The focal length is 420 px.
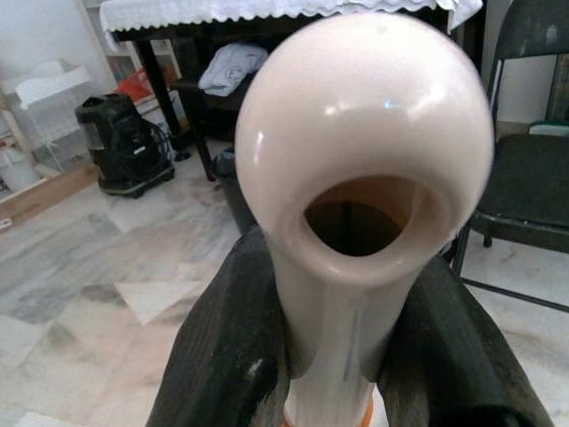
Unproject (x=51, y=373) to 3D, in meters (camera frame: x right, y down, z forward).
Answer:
(-0.588, 0.404, 1.071)

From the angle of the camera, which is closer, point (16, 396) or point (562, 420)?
point (562, 420)

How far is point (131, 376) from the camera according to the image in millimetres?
1017

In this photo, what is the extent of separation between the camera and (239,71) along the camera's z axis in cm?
131.6

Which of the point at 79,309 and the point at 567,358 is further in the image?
the point at 79,309

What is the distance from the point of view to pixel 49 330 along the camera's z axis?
47.25 inches

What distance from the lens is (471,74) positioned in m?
0.076

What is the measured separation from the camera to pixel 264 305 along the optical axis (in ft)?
0.224

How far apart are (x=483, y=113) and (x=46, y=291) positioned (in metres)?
1.521

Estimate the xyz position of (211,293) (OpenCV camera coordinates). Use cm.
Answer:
(-1.3, 1.4, 7.5)

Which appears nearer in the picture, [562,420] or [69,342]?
[562,420]

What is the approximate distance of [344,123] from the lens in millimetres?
68

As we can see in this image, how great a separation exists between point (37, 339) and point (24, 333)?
62mm

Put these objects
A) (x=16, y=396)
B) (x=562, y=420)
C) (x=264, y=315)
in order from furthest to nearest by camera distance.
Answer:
(x=16, y=396) → (x=562, y=420) → (x=264, y=315)

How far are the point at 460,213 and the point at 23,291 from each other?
158.3 centimetres

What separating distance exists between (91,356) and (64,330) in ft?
0.528

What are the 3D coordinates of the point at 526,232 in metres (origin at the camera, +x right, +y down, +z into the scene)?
(0.388, 0.031, 0.654)

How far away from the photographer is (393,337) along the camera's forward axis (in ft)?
0.235

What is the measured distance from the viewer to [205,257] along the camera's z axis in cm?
133.1

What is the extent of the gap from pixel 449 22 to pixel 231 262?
3.320 ft

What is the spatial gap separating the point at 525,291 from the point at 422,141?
110.3 cm

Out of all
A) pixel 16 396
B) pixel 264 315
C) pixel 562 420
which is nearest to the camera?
pixel 264 315

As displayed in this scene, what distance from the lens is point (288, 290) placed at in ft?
0.209
